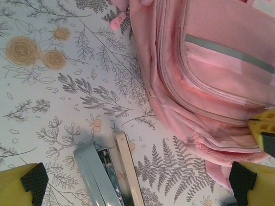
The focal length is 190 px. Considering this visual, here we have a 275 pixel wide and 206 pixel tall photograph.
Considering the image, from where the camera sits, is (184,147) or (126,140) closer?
(126,140)

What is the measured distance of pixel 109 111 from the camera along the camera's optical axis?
0.887 feet

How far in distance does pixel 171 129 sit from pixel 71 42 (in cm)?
18.7

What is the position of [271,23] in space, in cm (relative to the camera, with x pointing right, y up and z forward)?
(21.0, 12.5, 29.7)

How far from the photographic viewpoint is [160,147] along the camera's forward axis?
28.6 centimetres

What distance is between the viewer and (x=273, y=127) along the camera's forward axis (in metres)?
0.234

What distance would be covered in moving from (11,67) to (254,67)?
0.326 metres

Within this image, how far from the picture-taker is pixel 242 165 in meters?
0.085

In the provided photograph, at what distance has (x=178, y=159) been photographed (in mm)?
292

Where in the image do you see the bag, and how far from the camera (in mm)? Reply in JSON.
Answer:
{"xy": [212, 82], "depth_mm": 249}

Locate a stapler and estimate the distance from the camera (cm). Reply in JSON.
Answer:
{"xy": [109, 179], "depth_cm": 22.6}

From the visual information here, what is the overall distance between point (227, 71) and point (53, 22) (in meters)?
0.246

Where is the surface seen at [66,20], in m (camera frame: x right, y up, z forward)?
(-0.101, 0.118, 0.268)

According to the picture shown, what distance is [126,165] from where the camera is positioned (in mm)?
230

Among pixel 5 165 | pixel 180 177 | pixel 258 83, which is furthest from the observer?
pixel 180 177

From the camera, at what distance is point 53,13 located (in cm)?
26.4

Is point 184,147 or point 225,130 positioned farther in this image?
point 184,147

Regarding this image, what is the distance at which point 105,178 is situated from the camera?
0.738 feet
